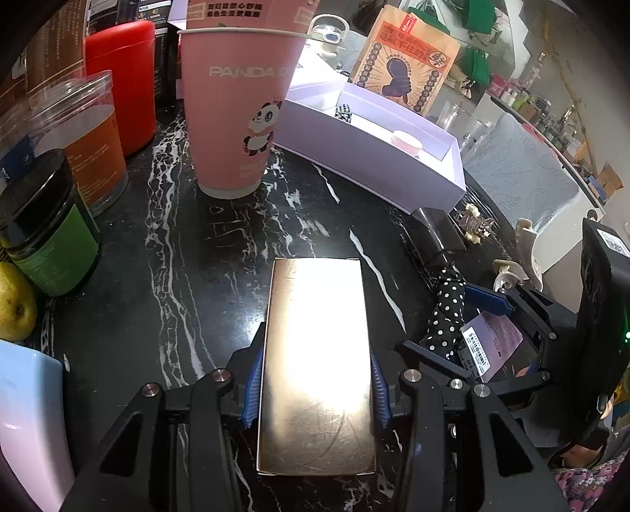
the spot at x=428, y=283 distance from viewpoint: 18.7 centimetres
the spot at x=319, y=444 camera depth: 7.0 centimetres
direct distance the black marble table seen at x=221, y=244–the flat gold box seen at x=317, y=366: 11.0 centimetres
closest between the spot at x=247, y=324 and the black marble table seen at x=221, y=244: the spot at x=247, y=324
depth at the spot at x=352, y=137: 20.3 centimetres
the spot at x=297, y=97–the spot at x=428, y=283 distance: 26.1 centimetres
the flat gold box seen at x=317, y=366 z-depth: 8.8 centimetres
